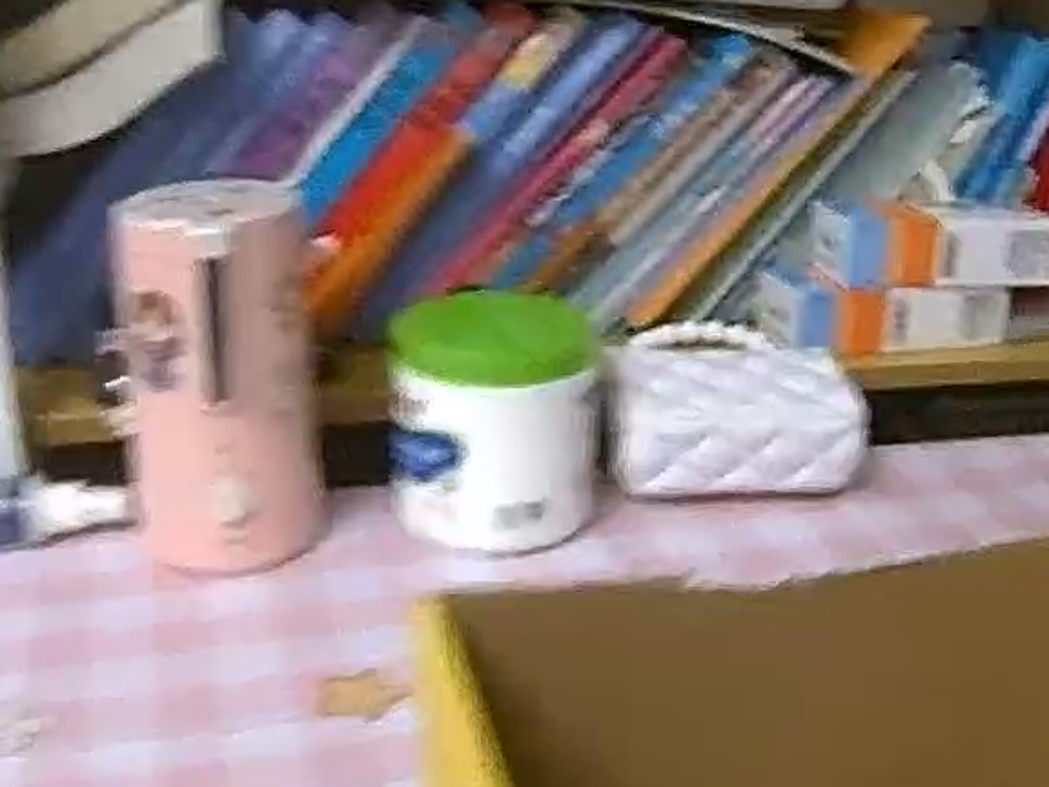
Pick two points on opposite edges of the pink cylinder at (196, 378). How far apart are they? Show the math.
Real size ~ 8.2 cm
Opposite edges: (126, 384), (309, 370)
Size in the image = sqrt((309 - 126)**2 + (384 - 370)**2) = 184 px
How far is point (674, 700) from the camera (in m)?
0.401
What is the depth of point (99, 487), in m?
0.661
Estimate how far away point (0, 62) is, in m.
0.606
